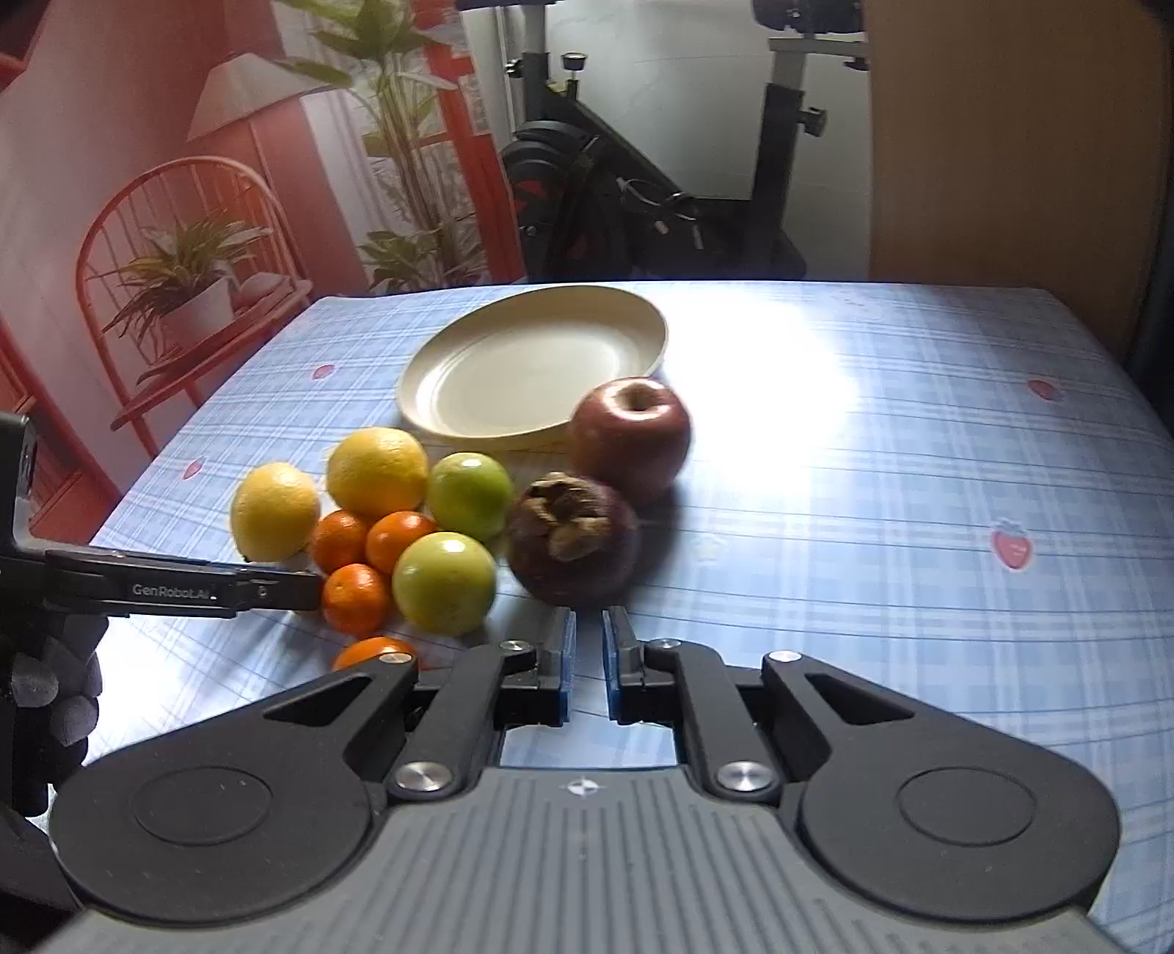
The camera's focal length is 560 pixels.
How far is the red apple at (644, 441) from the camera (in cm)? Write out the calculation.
Physical span ≈ 5.5 cm
Opposite edges: (579, 404), (683, 463)
Span in the image = √((683 - 579)² + (463 - 404)²) = 120 px
Distance from the camera = focal length × physical span / span in the image = 560 × 5.5 / 120 = 25.7 cm
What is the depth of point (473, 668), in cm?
8.7
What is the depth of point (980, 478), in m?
0.242
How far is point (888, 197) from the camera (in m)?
0.429
